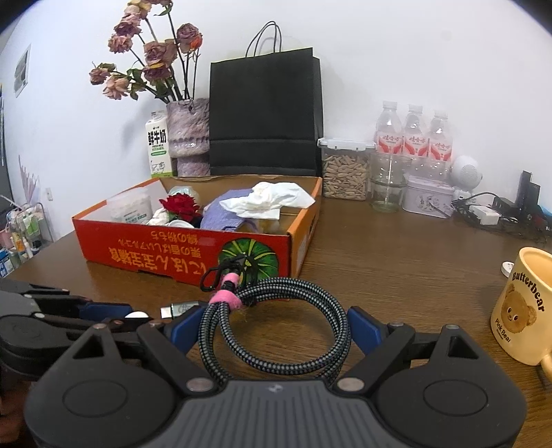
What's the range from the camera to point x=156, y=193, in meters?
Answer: Its depth is about 0.460 m.
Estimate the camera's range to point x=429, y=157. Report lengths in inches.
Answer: Roughly 18.6 in from the viewpoint.
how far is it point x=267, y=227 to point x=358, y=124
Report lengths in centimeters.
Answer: My estimate is 43.3 cm.
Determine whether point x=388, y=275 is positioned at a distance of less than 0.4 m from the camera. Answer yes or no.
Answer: Yes.
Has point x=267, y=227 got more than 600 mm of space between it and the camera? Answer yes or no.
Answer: No.
